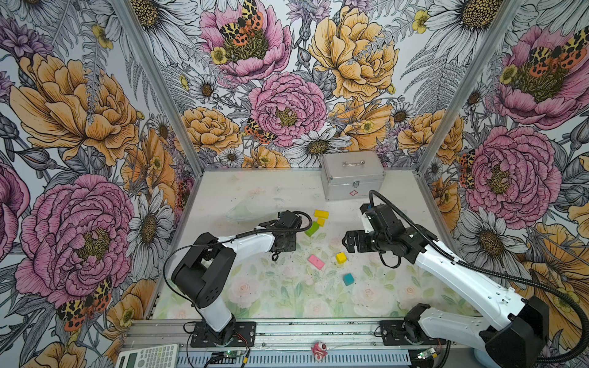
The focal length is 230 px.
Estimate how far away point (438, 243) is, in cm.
52.1
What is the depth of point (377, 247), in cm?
65.4
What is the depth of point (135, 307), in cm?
79.7
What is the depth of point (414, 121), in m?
1.069
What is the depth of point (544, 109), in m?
0.646
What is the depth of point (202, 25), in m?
0.779
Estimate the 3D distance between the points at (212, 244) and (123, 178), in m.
0.459
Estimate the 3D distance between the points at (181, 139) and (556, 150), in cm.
132.6
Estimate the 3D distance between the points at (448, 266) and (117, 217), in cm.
90.6
